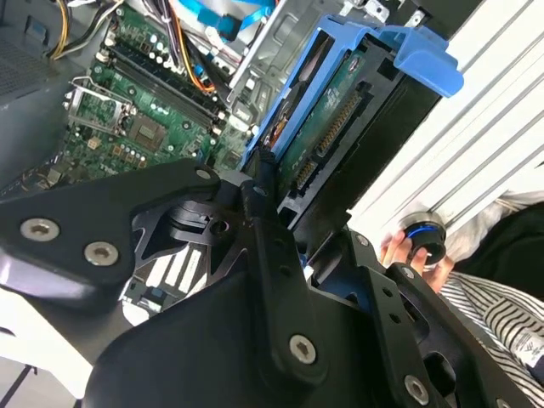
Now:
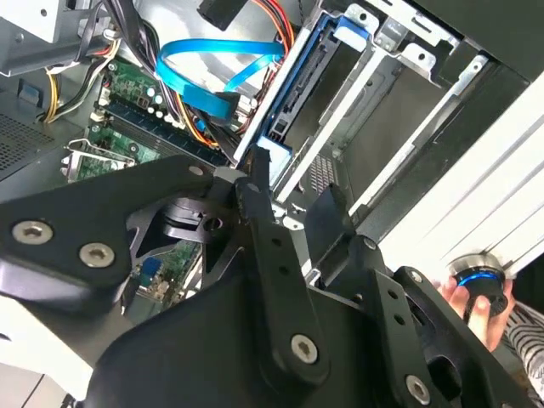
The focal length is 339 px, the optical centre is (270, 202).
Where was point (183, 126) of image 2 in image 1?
[181, 70]
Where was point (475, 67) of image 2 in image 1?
[416, 20]
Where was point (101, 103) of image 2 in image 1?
[107, 43]
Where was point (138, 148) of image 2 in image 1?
[136, 91]
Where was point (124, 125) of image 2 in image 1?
[126, 67]
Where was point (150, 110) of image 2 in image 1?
[151, 56]
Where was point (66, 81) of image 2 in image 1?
[74, 21]
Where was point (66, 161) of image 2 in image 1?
[69, 96]
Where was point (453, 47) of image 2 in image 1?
[400, 2]
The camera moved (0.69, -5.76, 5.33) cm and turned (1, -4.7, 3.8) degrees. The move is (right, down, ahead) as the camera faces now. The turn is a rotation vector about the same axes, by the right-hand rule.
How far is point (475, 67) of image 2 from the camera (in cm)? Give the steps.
In image 1: (416, 20)
Lens distortion: small
Corrected for the turn = (416, 20) rotated by (-1, 4.7, -3.8) degrees = (436, 10)
Parallax in y = 10 − 67 = -57 px
Pixels from centre = 10 − 202 = -192 px
Depth = (focal length × move down − pixels from centre × move ahead) ÷ parallax = (339 × (-5.76) − (-192) × 5.33) ÷ (-57) = (-1952.64 − (-1023.36)) ÷ (-57) = -929.28 ÷ (-57) = 16.3 cm
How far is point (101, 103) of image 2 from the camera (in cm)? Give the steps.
In image 1: (107, 43)
Lens distortion: small
Corrected for the turn = (107, 43) rotated by (-1, 4.7, -3.8) degrees = (132, 65)
Parallax in y = 65 − 103 = -38 px
Pixels from centre = 65 − 202 = -137 px
Depth = (focal length × move down − pixels from centre × move ahead) ÷ parallax = (339 × (-5.76) − (-137) × 5.33) ÷ (-38) = (-1952.64 − (-730.21)) ÷ (-38) = -1222.43 ÷ (-38) = 32.2 cm
